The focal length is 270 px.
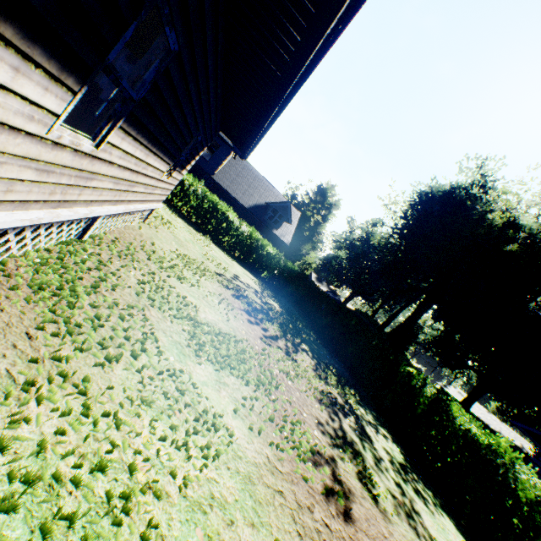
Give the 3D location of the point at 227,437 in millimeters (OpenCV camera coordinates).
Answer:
(-582, 2276, 3688)

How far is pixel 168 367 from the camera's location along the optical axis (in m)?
4.04

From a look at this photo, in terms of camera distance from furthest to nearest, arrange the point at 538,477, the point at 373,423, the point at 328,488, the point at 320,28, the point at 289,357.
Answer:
the point at 538,477
the point at 373,423
the point at 289,357
the point at 328,488
the point at 320,28

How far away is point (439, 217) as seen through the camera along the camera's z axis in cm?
3481

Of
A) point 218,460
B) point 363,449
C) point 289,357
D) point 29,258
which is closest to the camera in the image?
point 218,460

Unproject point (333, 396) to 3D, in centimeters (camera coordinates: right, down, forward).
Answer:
(194, 388, 835)

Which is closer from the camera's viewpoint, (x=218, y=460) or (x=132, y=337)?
(x=218, y=460)

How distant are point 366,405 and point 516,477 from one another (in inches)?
171

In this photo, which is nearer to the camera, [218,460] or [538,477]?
[218,460]

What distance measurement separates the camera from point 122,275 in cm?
522

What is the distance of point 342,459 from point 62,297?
5.79 m

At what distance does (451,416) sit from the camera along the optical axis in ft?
30.5

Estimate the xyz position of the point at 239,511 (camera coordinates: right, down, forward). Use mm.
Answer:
(-328, 2563, 2873)

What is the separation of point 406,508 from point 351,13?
8005 mm

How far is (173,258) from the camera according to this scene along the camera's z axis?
8820mm

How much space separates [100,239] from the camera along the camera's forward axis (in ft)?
19.4

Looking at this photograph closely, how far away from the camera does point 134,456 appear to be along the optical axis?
8.39ft

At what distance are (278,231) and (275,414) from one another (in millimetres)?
25522

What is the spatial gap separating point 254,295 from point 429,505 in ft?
29.3

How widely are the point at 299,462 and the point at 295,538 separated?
1.18 metres

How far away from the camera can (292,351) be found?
9.49 meters

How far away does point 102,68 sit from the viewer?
2334mm

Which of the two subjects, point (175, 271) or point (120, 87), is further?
point (175, 271)
